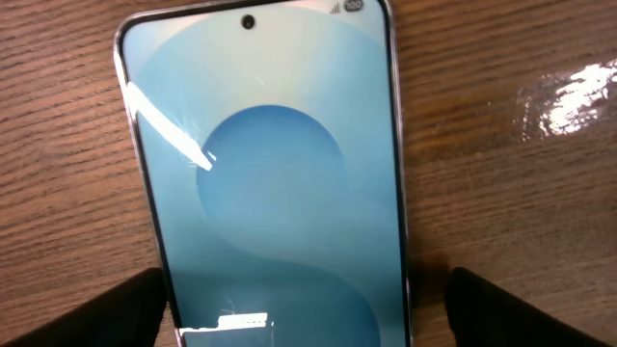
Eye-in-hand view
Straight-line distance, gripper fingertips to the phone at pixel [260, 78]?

0.061 m

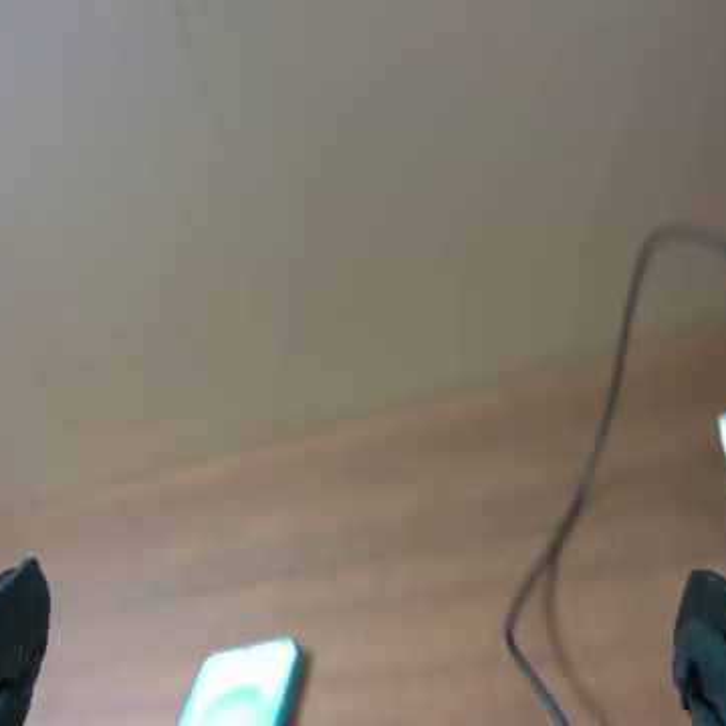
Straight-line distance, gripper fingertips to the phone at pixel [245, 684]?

0.335 m

